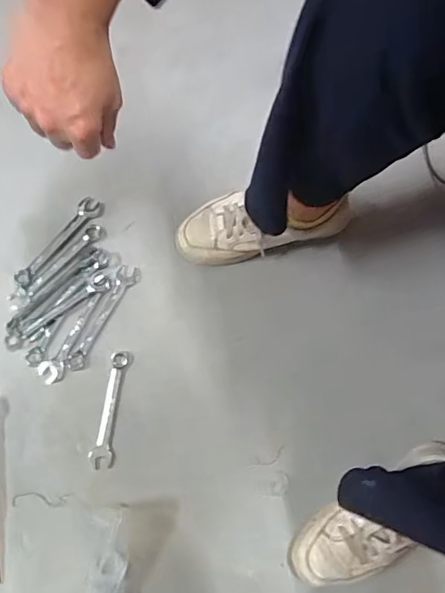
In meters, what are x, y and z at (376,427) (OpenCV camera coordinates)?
(0.198, 0.169, 0.613)

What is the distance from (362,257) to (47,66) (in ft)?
1.493

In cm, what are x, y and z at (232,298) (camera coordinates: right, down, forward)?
(1.4, 0.3, 66.2)

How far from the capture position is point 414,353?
0.630 metres

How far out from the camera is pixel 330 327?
25.67 inches

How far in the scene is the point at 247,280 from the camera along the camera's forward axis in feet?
2.185

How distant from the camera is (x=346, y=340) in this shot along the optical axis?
2.123ft

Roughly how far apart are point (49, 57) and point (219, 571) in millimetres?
557

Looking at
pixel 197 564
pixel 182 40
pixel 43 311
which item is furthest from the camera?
pixel 182 40

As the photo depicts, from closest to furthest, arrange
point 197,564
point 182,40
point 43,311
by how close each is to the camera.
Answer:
point 197,564
point 43,311
point 182,40

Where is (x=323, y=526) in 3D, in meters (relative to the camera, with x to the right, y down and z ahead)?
(0.117, 0.267, 0.551)

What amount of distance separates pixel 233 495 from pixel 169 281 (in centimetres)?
29.0

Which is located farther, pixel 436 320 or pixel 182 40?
pixel 182 40

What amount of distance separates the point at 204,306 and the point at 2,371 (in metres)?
0.282

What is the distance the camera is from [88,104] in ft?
1.151

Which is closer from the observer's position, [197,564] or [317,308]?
[197,564]

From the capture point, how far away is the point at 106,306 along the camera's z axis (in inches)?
25.67

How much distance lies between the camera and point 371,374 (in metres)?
0.635

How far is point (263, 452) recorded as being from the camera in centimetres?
61.4

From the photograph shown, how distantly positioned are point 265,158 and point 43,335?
0.384 m

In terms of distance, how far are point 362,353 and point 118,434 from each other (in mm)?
335

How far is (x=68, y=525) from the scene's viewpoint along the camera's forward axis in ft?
1.958
